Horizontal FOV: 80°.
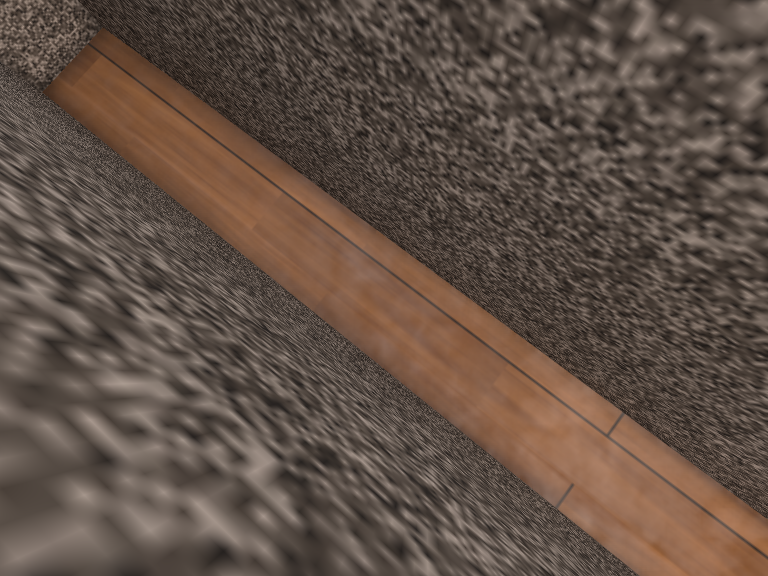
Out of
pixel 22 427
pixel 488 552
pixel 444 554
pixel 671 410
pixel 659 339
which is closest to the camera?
pixel 22 427

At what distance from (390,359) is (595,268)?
0.504 m

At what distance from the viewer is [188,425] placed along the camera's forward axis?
9.4 cm

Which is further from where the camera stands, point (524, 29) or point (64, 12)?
point (64, 12)

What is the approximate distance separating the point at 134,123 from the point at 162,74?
0.414 ft

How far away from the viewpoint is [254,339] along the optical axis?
224mm

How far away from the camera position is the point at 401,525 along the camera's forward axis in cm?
13.3

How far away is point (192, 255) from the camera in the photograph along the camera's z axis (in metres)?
0.342

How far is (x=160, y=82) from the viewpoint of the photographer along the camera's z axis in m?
0.997

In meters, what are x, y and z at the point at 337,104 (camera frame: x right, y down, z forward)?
(-0.048, -0.190, 0.472)

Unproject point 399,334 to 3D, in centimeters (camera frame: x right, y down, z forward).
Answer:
(2.9, 8.7, 84.9)

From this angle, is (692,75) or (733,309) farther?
(733,309)

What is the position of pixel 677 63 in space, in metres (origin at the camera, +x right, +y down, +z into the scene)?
(0.119, -0.091, 0.185)

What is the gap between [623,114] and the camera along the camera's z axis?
0.742ft

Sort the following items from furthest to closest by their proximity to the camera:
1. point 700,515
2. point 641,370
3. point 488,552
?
point 700,515, point 641,370, point 488,552

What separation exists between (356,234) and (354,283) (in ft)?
0.321

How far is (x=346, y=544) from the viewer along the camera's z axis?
97 millimetres

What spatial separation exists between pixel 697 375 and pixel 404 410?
28.4 cm

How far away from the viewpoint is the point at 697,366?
420mm

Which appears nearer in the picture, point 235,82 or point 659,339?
point 659,339

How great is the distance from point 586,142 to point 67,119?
84.6 cm

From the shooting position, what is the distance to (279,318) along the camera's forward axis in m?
0.377

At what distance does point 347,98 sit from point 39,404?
42.4 centimetres
